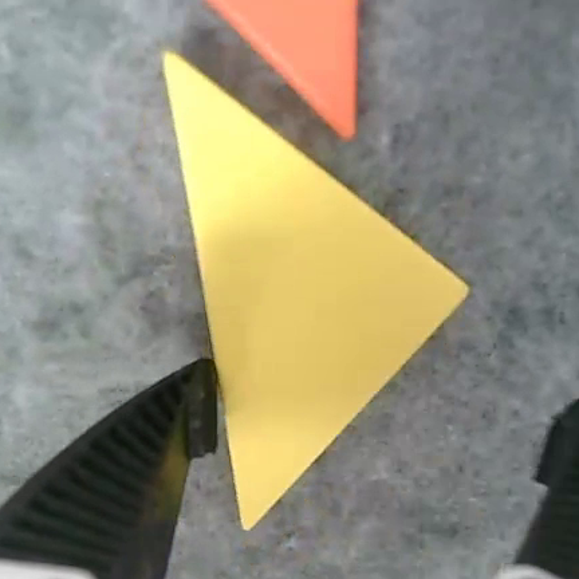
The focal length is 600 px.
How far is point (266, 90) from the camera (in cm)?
11.0
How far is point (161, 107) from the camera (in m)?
0.111
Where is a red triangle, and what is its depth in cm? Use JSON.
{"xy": [294, 10], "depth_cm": 10.0}
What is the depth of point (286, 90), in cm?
11.0
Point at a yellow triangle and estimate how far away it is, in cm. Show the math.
Pixel: (311, 260)
Edge pixels: (204, 291), (426, 253)
Apparent size = sqrt((426 - 204)**2 + (291 - 253)**2) = 225 px
True size ~ 4.2 cm
Depth = focal length * true size / apparent size = 600 * 4.2 / 225 = 11.2 cm
